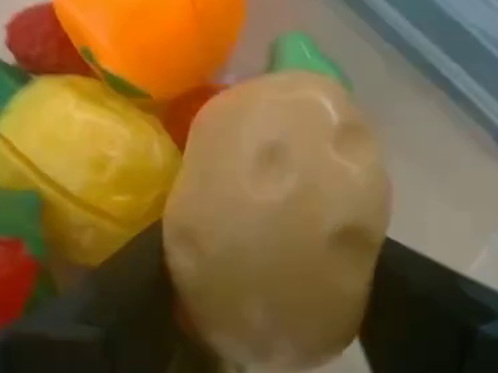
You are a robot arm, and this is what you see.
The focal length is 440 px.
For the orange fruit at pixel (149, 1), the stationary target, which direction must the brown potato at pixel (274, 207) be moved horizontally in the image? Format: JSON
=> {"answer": "left"}
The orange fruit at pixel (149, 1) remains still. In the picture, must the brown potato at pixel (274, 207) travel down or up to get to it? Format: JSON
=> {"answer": "up"}
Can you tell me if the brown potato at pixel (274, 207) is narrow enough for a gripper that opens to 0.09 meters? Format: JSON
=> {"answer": true}
